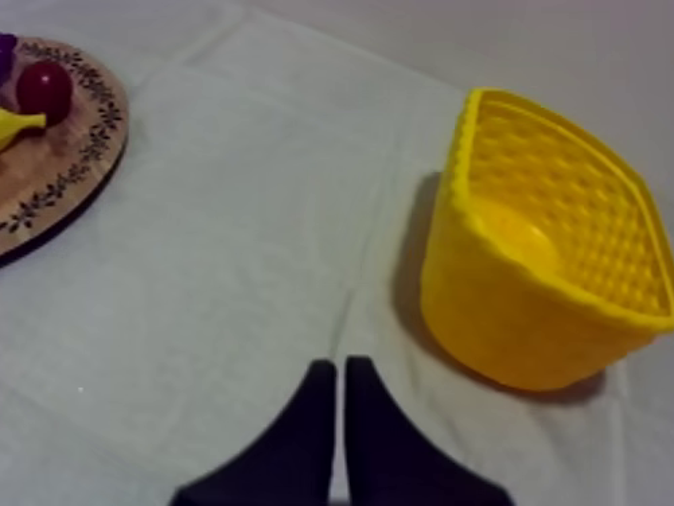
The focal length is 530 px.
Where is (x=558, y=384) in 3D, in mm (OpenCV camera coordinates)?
(146, 87, 317)

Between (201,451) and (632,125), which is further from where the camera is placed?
(632,125)

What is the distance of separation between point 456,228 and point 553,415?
0.160 metres

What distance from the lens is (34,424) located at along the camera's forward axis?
0.227 m

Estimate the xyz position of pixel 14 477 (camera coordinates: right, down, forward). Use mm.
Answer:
(-161, 110, 205)

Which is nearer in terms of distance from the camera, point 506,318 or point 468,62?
point 506,318

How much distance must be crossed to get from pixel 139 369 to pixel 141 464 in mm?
56

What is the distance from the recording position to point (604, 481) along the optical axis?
11.76 inches

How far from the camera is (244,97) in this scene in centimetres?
47.1

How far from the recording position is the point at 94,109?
387mm

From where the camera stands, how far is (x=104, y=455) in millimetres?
230

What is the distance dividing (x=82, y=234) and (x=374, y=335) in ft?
0.667

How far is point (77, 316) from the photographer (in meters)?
0.277

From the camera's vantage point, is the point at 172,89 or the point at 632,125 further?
the point at 632,125

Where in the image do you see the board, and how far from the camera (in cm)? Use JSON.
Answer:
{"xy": [84, 162], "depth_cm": 34.5}

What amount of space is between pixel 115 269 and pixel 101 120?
0.145 m

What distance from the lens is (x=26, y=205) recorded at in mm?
307

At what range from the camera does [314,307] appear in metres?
0.334
